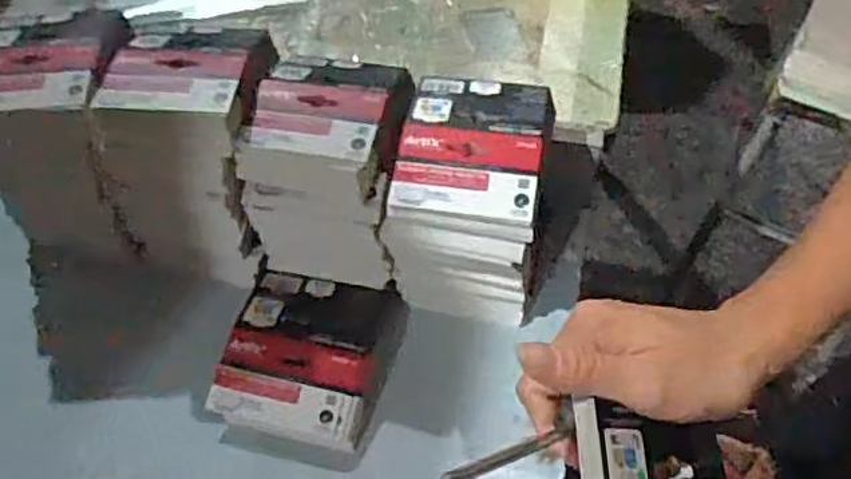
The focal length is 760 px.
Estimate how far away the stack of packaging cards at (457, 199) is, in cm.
60.0
